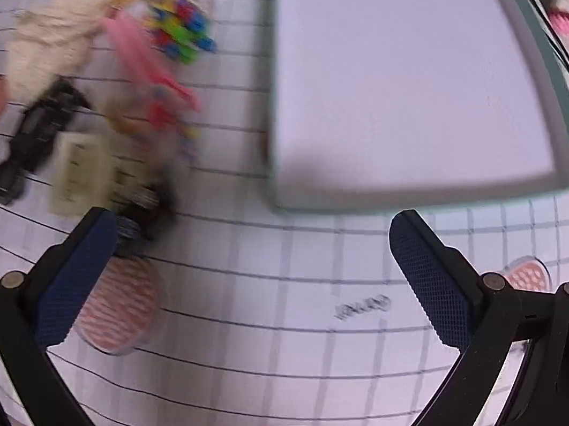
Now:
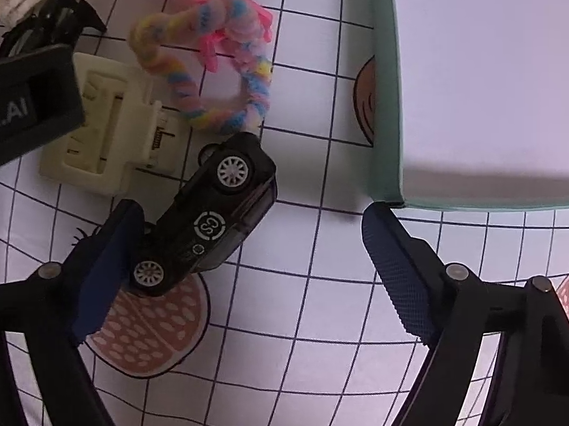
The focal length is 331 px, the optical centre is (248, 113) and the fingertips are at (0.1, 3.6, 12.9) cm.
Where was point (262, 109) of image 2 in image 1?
[186, 158]
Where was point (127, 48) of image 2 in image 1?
[105, 121]
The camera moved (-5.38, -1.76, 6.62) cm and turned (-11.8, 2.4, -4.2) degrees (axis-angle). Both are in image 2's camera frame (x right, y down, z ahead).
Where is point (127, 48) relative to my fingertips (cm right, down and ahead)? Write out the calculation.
In image 1: (105, 121)
Lens distortion: too large to triangulate
Estimated depth: about 16.9 cm
Right of the camera: about -6.6 cm
Down from the camera: about -3.5 cm
From the fingertips = (right, down, depth) - fingertips = (-6.6, -3.5, 16.9) - (0.1, 3.6, 12.9) = (-6.7, -7.1, 4.0) cm
Between the fingers? no
